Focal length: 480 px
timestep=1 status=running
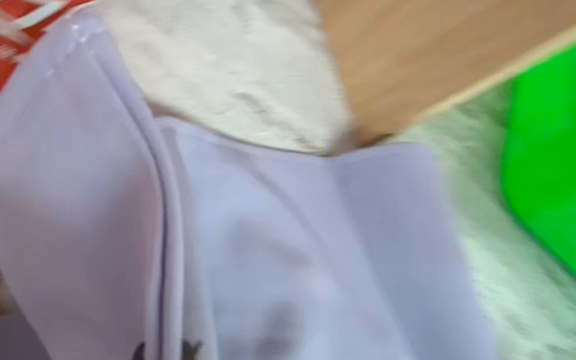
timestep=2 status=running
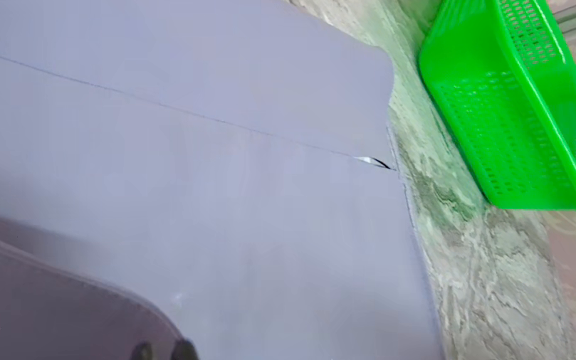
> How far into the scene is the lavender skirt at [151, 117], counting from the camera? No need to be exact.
The camera is separated from the lavender skirt at [151, 117] by 229mm.
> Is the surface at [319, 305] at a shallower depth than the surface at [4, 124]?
no
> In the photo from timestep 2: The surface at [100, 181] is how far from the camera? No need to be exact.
Along the camera's viewing axis, the surface at [100, 181] is 199mm out.
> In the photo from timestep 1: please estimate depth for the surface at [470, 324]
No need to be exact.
The z-distance from the camera to the surface at [470, 324] is 346mm.
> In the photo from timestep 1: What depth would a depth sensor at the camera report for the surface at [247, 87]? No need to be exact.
From the lens, the surface at [247, 87] is about 346mm away.
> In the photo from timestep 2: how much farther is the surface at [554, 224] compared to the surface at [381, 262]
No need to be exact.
The surface at [554, 224] is farther from the camera than the surface at [381, 262] by 514mm.
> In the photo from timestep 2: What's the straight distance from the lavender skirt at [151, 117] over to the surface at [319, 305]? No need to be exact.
A string stretched from the lavender skirt at [151, 117] to the surface at [319, 305] would measure 144mm.
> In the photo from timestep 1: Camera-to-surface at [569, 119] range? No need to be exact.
In camera coordinates, the surface at [569, 119] has a depth of 432mm.
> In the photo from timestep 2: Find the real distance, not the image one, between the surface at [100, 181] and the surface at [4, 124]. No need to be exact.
The direct distance between the surface at [100, 181] and the surface at [4, 124] works out to 47mm.
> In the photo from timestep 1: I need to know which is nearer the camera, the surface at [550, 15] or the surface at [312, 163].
Looking at the surface at [550, 15] and the surface at [312, 163], the camera sits closer to the surface at [550, 15].
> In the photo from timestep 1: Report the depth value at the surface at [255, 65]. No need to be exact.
The z-distance from the camera to the surface at [255, 65] is 358mm.
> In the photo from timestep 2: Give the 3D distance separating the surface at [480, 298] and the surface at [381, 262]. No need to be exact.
Taking depth into account, the surface at [480, 298] and the surface at [381, 262] are 203mm apart.
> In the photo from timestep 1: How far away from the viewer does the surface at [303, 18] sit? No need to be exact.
The camera's distance to the surface at [303, 18] comes out to 414mm.
